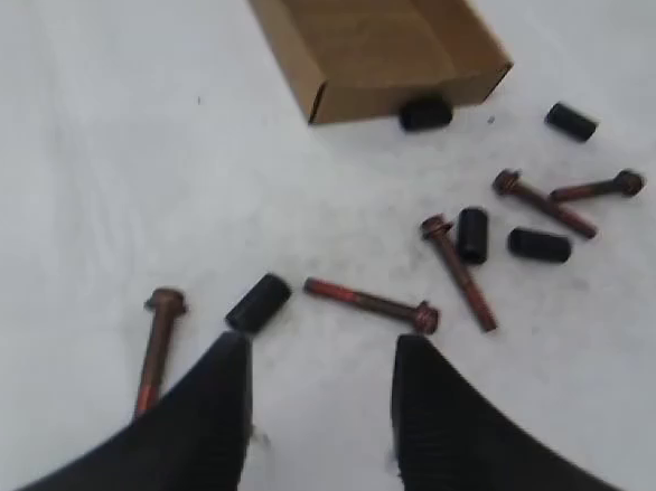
[INFO] more distant: point (537, 26) or point (638, 260): point (537, 26)
[INFO] point (287, 333) depth value: 11.1 inches
[INFO] point (350, 443) depth estimate: 10.4 inches
[INFO] distance from camera to point (123, 277): 10.8 inches
[INFO] point (211, 93) distance from lens: 13.8 inches
[INFO] distance from camera to point (396, 273): 12.5 inches
